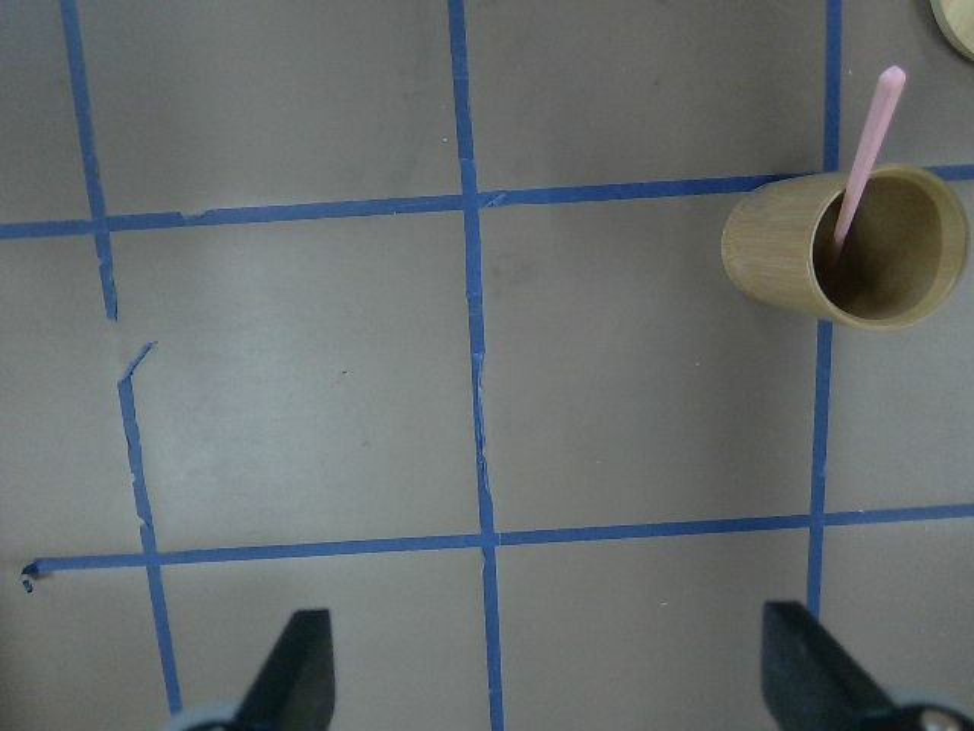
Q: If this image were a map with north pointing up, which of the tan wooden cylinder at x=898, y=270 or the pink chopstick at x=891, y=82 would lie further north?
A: the pink chopstick
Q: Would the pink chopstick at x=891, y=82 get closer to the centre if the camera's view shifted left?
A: no
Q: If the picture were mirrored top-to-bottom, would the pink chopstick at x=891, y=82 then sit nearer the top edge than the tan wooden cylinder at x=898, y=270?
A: no
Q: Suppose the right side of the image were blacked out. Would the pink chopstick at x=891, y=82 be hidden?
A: yes
